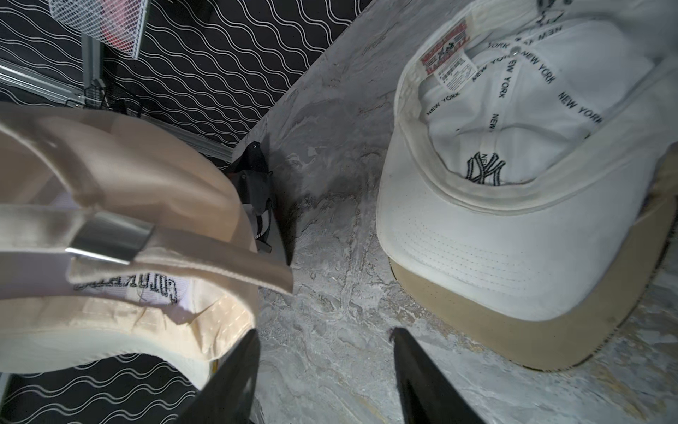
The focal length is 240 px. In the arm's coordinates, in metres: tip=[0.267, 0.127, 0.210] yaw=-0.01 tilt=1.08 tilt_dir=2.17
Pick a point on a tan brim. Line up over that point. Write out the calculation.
Tan brim: at (552, 345)
Where the gripper would land: (485, 320)
Gap right in the picture ≈ 0.044 m
Gap up in the picture ≈ -0.015 m
Picture right, in the arm's axes = (cos(yaw), sin(yaw)) = (cos(-0.01), sin(-0.01)) = (1.000, -0.010)
Picture up, in the arm's axes = (-sin(yaw), cos(yaw)) = (0.010, 1.000)
Move = gap right · picture right + gap up · picture up = 0.044 · (1.000, -0.010) + (-0.015) · (0.010, 1.000) = (0.044, -0.015) m
Goal = tip + move = (0.267, 0.127) + (0.044, -0.015) = (0.311, 0.112) m
Length of the move = √(0.044² + (-0.015)²) = 0.046 m
Lined up before the move (within 0.02 m)? 0.046 ≥ 0.02, so no
